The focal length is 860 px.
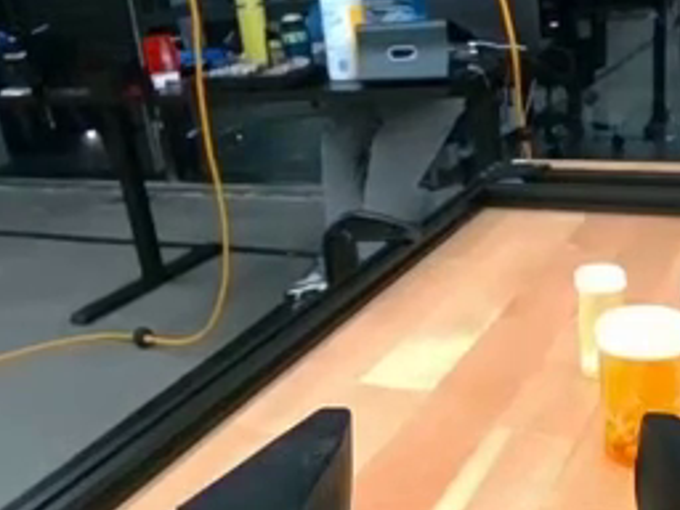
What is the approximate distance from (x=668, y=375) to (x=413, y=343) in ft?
0.678

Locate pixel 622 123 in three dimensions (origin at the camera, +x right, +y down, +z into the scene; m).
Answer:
(1.070, -0.495, 3.186)

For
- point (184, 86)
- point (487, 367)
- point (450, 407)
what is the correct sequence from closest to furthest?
point (450, 407) → point (487, 367) → point (184, 86)

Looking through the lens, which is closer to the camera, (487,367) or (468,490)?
(468,490)

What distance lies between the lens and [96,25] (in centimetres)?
255.6

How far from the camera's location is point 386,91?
2223mm

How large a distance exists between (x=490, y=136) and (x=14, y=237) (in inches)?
100.13

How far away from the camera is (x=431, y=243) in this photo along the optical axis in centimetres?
72.1

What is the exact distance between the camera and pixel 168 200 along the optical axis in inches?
167.19

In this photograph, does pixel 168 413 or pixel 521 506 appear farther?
pixel 168 413

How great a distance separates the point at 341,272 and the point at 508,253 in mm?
140

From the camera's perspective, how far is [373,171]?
2694 mm

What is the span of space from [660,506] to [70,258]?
12.510 feet

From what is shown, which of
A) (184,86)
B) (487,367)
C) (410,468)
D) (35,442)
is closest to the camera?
(410,468)

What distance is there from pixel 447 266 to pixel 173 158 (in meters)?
3.569

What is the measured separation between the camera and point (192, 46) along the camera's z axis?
2448 millimetres

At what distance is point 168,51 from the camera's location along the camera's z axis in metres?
2.550

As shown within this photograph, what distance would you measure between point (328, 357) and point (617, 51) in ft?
9.435

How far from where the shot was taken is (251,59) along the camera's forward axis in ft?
8.111

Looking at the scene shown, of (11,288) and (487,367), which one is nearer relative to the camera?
(487,367)

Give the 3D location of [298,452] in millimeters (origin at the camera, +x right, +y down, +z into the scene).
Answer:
(-4, 21, 90)

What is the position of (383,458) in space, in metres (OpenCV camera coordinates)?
(0.023, 0.102, 0.424)

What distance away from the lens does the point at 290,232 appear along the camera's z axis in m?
3.618
